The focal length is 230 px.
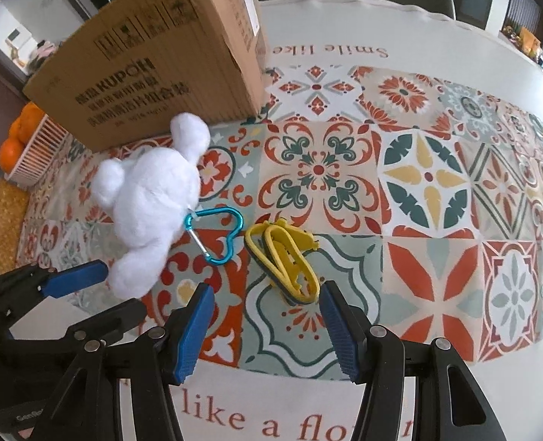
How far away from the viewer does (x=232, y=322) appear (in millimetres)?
150

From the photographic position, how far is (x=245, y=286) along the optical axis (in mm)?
157

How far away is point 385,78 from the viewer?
0.194 meters

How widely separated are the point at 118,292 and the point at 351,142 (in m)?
0.212

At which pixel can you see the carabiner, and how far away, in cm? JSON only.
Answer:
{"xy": [217, 236], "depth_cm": 17.3}

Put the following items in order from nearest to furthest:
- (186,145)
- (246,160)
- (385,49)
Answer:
(186,145), (246,160), (385,49)

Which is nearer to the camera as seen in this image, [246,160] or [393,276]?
[393,276]

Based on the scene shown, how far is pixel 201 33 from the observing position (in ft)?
0.361

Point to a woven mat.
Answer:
(1, 227)

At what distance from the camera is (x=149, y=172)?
5.57 inches

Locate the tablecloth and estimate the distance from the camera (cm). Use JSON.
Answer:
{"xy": [433, 178], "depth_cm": 15.3}

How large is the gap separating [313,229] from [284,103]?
12.6 centimetres

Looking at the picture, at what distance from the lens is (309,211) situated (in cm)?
16.4

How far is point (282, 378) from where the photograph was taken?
0.431 feet

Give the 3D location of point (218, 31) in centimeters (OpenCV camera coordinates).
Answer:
(-3.3, -12.2, 11.0)

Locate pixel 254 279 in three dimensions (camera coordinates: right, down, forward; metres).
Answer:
(-0.011, 0.041, 0.157)

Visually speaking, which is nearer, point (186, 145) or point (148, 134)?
point (186, 145)

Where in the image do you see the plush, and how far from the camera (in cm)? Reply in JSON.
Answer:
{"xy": [152, 200], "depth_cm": 13.8}

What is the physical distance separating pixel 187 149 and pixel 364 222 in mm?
139

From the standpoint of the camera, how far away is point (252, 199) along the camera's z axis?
0.579 ft

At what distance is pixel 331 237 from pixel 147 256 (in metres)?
0.125
